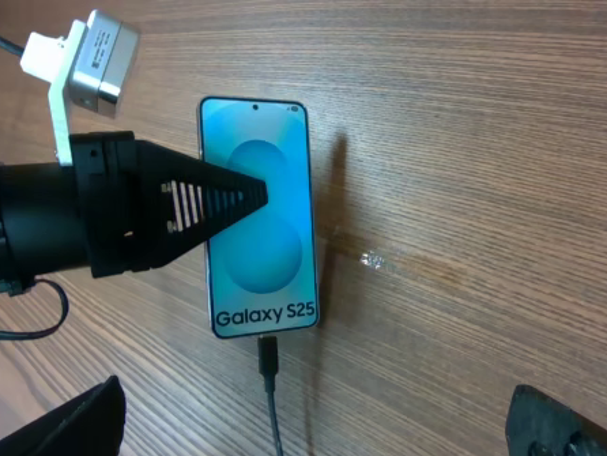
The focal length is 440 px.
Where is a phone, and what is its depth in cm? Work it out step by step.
Position in the image: (260, 260)
Edge pixels: (251, 100), (265, 332)
Apparent size = √((265 - 251)² + (332 - 100)²) = 232 px
Real size ≈ 13.9 cm
Distance = focal length × real size / apparent size = 440 × 13.9 / 232 = 26.4 cm
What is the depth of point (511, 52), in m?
0.255
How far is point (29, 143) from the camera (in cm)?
50.8
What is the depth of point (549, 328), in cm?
22.6
